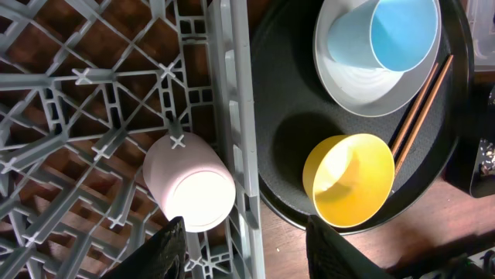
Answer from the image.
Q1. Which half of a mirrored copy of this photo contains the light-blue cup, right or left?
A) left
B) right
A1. A

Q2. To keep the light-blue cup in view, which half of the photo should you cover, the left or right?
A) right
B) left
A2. B

